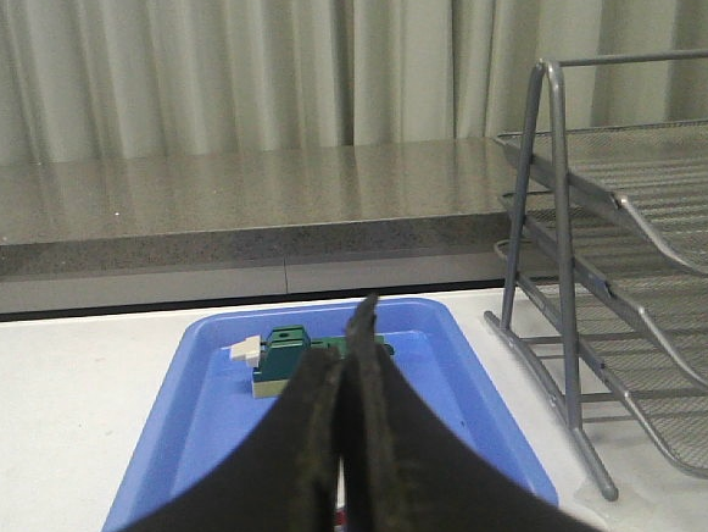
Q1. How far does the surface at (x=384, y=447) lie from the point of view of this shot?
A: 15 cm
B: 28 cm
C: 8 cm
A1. C

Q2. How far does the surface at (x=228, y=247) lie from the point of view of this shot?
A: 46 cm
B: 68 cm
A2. B

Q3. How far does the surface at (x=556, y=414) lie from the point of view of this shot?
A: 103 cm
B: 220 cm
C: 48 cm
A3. C

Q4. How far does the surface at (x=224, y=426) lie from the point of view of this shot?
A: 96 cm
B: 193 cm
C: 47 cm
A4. C

